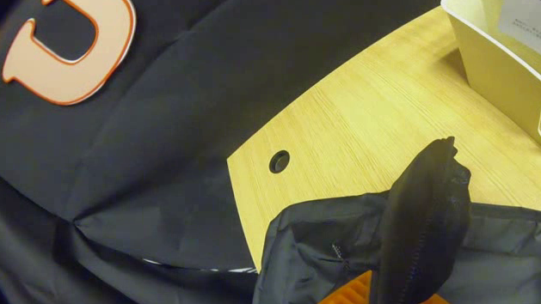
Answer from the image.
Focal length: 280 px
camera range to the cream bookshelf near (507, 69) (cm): 22
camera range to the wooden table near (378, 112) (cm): 48
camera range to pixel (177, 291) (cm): 69
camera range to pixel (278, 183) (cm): 58
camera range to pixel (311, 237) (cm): 38
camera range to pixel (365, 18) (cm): 51
